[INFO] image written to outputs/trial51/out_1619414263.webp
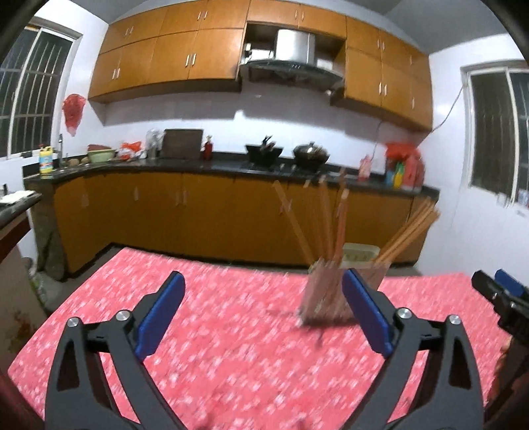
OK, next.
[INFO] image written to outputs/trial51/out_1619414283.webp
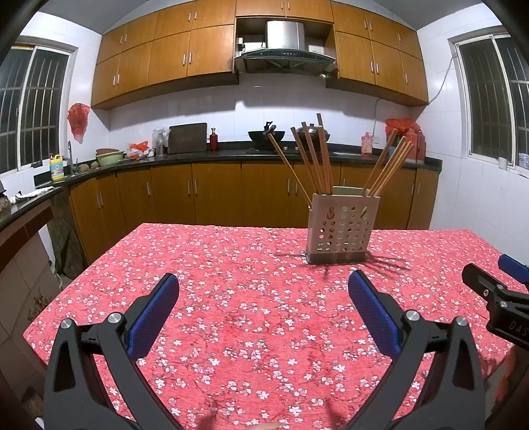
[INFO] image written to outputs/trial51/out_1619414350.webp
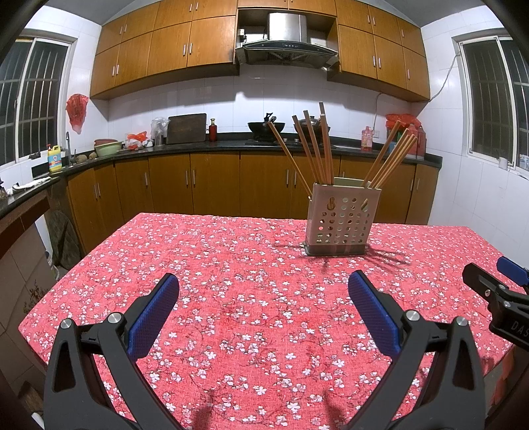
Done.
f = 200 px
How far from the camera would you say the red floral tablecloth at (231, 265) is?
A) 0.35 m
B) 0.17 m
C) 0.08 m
A) 0.35 m
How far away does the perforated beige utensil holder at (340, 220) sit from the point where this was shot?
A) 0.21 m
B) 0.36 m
B) 0.36 m
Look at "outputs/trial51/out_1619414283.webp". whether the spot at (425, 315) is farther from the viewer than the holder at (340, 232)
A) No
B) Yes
A) No
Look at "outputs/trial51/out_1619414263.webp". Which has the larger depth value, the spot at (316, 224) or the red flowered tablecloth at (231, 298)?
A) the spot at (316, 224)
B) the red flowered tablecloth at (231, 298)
A) the spot at (316, 224)
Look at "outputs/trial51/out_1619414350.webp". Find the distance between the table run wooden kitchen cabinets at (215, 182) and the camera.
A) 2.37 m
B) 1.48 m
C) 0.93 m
B) 1.48 m
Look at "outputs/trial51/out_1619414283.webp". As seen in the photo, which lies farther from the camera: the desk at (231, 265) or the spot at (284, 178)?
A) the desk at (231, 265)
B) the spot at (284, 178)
B) the spot at (284, 178)
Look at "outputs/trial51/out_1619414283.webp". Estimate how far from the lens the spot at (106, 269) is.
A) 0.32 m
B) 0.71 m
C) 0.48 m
A) 0.32 m
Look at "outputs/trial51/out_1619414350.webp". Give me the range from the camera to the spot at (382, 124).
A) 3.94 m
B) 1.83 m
B) 1.83 m
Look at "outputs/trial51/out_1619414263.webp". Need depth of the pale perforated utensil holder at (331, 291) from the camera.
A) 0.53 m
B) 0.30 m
B) 0.30 m
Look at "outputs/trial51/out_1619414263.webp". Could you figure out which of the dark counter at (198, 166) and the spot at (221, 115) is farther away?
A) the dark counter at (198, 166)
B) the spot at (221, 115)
B) the spot at (221, 115)
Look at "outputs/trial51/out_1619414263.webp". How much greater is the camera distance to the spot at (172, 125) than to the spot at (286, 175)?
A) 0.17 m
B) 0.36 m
B) 0.36 m
